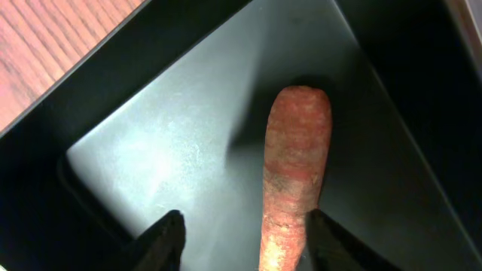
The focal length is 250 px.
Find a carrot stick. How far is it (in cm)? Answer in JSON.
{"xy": [298, 130], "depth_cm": 9.3}
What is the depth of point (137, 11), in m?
0.074
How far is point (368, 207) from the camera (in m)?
0.128
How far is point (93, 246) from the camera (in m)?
0.134
